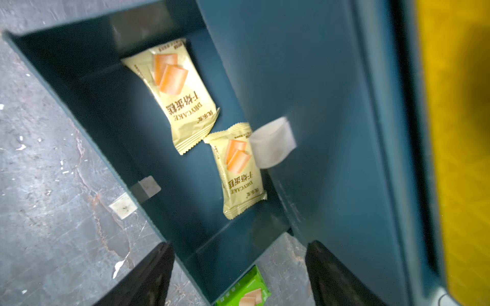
- Imagine showing someone this image flipped left-to-right; which object would they see farther left, the green packet located at x=250, y=283 or the cream packet located at x=162, y=65?
- The green packet.
- If a tool sits on the right side of the cream packet located at x=162, y=65 in the camera's view and pushes it sideways, will the cream packet located at x=162, y=65 move away from the gripper?
- Yes.
- If a loop walks image rows from top to bottom, which of the cream packet located at x=162, y=65 or the green packet located at x=250, y=283 does it hit last?
- The green packet.
